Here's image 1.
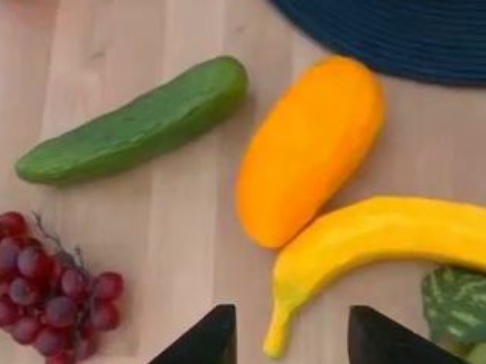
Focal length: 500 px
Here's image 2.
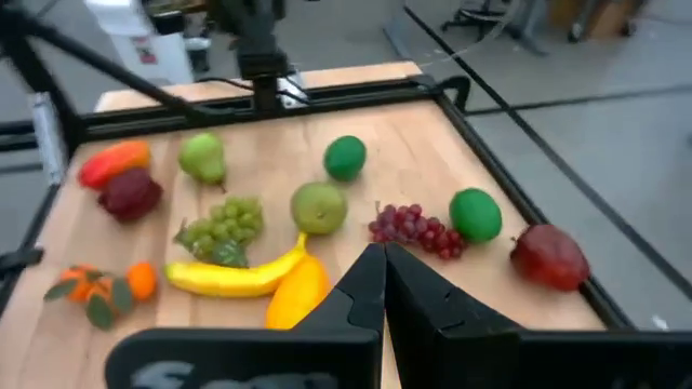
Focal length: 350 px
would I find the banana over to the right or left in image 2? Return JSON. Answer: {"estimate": "left"}
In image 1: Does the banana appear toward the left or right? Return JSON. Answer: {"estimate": "right"}
